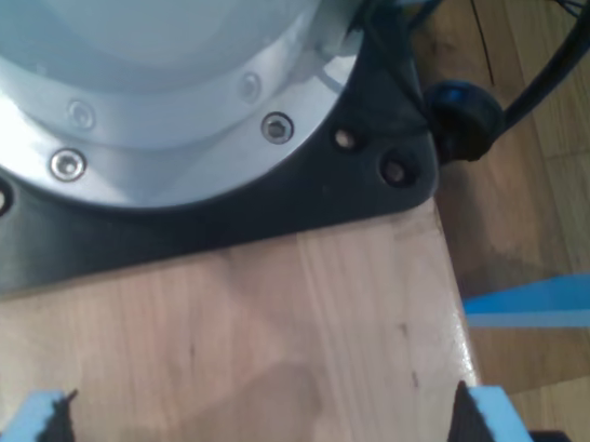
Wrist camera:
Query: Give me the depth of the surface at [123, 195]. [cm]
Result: Depth: 16.1 centimeters.
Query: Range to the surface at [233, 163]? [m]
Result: Roughly 0.159 meters from the viewpoint.
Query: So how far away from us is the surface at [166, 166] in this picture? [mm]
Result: The camera is 145 millimeters from the surface at [166, 166].
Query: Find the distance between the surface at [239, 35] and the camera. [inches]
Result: The camera is 3.6 inches from the surface at [239, 35].
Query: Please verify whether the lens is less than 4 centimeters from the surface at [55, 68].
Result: no
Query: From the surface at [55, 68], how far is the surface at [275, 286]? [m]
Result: About 0.104 meters.
